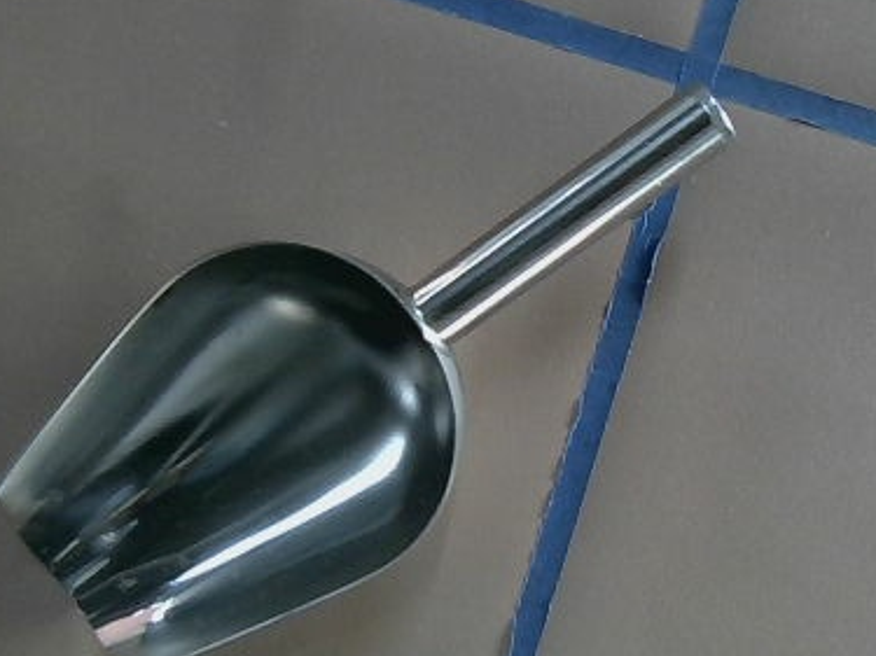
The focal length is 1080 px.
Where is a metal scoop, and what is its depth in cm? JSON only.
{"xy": [253, 454], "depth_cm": 30.7}
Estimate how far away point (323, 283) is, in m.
0.294
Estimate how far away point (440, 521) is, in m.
0.336
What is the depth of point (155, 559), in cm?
31.3
